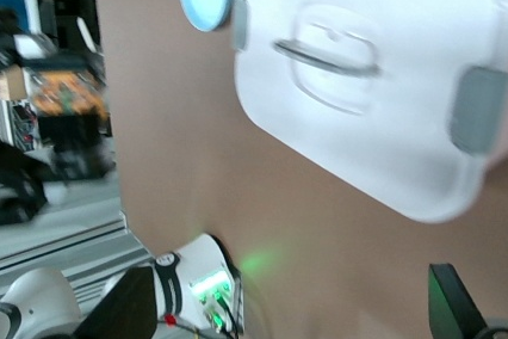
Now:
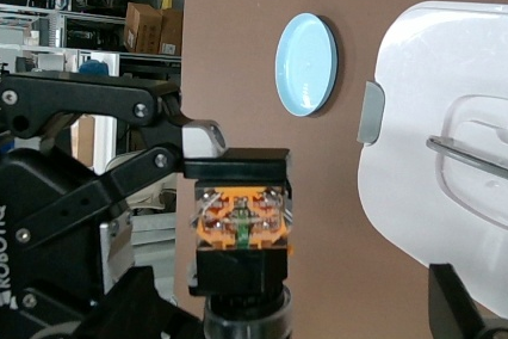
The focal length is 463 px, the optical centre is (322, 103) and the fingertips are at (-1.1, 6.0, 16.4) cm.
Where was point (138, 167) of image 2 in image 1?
out of view
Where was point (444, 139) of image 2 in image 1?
[291, 41]
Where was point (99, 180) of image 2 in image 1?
out of view
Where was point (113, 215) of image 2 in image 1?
out of view
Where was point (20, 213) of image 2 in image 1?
out of view
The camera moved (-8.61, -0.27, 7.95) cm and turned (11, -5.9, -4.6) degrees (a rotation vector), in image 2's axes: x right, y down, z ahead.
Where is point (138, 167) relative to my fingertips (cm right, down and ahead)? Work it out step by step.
In image 1: out of view, so can't triangulate
Depth ≈ 18.2 cm
Right of the camera = (x - centre x) · depth / focal length = (138 - 322) · 18.2 / 463 = -7.2 cm
Down from the camera = (y - centre y) · depth / focal length = (167 - 103) · 18.2 / 463 = 2.5 cm
From the fingertips = (right, down, depth) - fingertips = (-7.2, 2.5, 18.2) - (-1.1, 6.0, 16.4) = (-6.1, -3.5, 1.8) cm
If I closed now, would that point be between the fingertips? no
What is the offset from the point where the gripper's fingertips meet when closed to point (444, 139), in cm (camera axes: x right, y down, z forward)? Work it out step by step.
In image 1: (291, 41)
Lens distortion: small
With the camera's turn undone = (291, 41) rotated by (-11, 5.9, 4.6) degrees = (340, 130)
Shift in x = 340 - 444 = -104 px
Pixels from centre = 340 - 322 = 18 px
Depth = (focal length · move right - pixels from centre · move ahead) / shift = (463 · (-8.61) - 18 · 7.95) / (-104) = (-3986.43 - 143.1) / (-104) = -4129.53 / (-104) = 39.7 cm
Right of the camera = (x - centre x) · depth / focal length = (444 - 322) · 39.7 / 463 = 10.5 cm
Down from the camera = (y - centre y) · depth / focal length = (139 - 103) · 39.7 / 463 = 3.1 cm
From the fingertips = (right, down, depth) - fingertips = (10.5, 3.1, 39.7) - (-1.1, 6.0, 16.4) = (11.6, -2.9, 23.3) cm
If I closed now, would that point be between the fingertips? no
